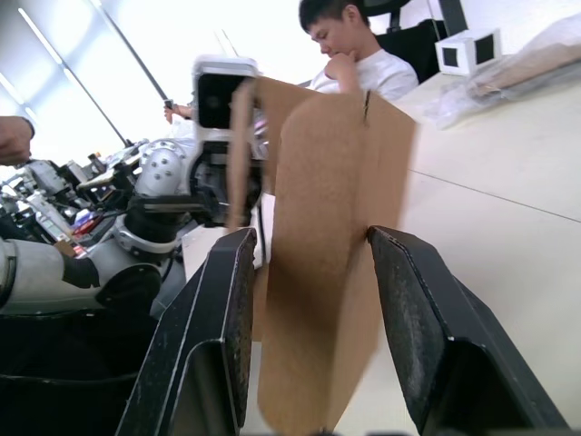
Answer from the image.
Estimate how far from the lens pixel (174, 312) is. Measure in mm. Leave out the unit. -> 64
Estimate the distance that separates pixel (211, 67) and pixel (201, 80). Measure in mm. Leave out the unit. -> 11
the depth at pixel (413, 288)? Measure in mm. Leave out the unit. -> 69
Say the depth of pixel (211, 67). Measure in mm. Leave out the unit. -> 235
